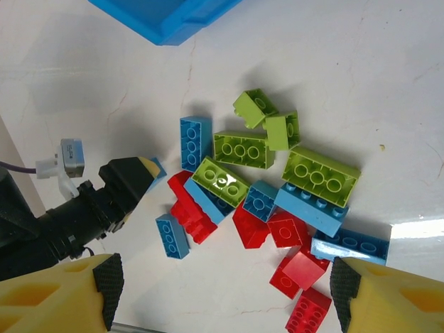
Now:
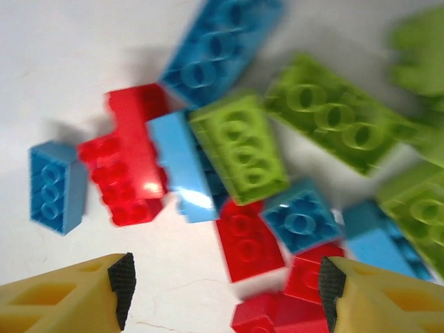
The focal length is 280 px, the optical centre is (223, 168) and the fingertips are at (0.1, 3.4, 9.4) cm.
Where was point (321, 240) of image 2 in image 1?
[272, 208]
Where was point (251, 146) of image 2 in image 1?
[222, 178]
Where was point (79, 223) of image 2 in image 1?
[187, 252]
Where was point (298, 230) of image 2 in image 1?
[260, 207]
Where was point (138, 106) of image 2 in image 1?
[179, 181]
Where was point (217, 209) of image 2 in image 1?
[224, 213]
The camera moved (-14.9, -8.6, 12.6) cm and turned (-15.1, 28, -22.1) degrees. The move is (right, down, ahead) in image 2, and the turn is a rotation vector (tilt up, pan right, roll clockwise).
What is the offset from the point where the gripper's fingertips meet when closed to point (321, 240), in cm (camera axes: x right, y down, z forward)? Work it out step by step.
In image 1: (272, 208)
Lens distortion: small
With the camera's turn undone = (272, 208) rotated by (15.1, -28, 22.1) degrees = (130, 123)
Shift in x = 130 − 321 = -191 px
Pixels from centre = 130 − 223 = -93 px
Depth = (focal length × move right − pixels from centre × move ahead) / shift = (280 × (-14.9) − (-93) × 12.6) / (-191) = (-4172 − (-1171.8)) / (-191) = -3000.2 / (-191) = 15.7 cm
Right of the camera = (x − centre x) × depth / focal length = (321 − 223) × 15.7 / 280 = 5.5 cm
Down from the camera = (y − centre y) × depth / focal length = (240 − 168) × 15.7 / 280 = 4.0 cm
From the fingertips = (right, down, depth) − fingertips = (5.5, 4.0, 15.7) − (0.1, 3.4, 9.4) = (5.4, 0.6, 6.3) cm
Between the fingers? no
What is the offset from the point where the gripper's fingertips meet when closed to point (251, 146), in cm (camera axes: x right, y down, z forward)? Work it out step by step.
In image 1: (222, 178)
Lens distortion: small
With the camera's turn undone = (222, 178) rotated by (15.1, -28, 22.1) degrees = (85, 69)
Shift in x = 85 − 251 = -166 px
Pixels from centre = 85 − 223 = -138 px
Depth = (focal length × move right − pixels from centre × move ahead) / shift = (280 × (-14.9) − (-138) × 12.6) / (-166) = (-4172 − (-1738.8)) / (-166) = -2433.2 / (-166) = 14.7 cm
Right of the camera = (x − centre x) × depth / focal length = (251 − 223) × 14.7 / 280 = 1.5 cm
Down from the camera = (y − centre y) × depth / focal length = (146 − 168) × 14.7 / 280 = -1.2 cm
From the fingertips = (right, down, depth) − fingertips = (1.5, -1.2, 14.7) − (0.1, 3.4, 9.4) = (1.4, -4.6, 5.3) cm
Between the fingers? no
